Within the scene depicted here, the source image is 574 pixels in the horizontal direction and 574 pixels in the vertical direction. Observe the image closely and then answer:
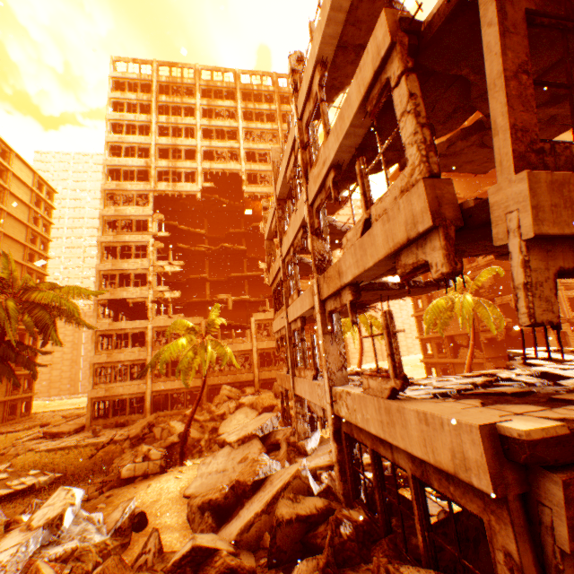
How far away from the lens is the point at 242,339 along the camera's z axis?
2956cm

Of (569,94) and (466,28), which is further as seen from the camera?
(466,28)

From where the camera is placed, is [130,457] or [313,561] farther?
[130,457]

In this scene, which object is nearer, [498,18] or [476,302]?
[498,18]

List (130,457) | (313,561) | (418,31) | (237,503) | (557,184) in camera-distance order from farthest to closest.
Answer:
(130,457) > (237,503) > (313,561) > (418,31) > (557,184)

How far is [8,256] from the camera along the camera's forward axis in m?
16.5

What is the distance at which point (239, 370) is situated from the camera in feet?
94.3

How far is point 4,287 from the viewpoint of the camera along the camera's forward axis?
623 inches

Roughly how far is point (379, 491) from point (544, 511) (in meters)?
3.38

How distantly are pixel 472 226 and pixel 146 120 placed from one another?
39959mm

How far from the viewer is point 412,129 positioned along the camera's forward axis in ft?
13.3

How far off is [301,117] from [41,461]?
23.2 meters

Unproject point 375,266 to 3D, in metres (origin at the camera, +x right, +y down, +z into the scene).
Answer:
(1.60, -0.37, 5.19)

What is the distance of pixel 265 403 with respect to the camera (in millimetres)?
22297

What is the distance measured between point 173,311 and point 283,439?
2981 cm

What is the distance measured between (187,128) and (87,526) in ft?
123

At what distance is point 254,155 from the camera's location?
121 feet

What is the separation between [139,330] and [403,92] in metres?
29.6

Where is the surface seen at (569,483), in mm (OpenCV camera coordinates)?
(2700, 1878, 2738)

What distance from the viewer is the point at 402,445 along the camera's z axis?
449 centimetres

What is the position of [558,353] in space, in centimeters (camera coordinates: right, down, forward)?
(784, 193, 829)

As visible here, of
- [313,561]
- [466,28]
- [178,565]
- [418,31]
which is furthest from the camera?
[178,565]

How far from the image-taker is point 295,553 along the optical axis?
20.5ft
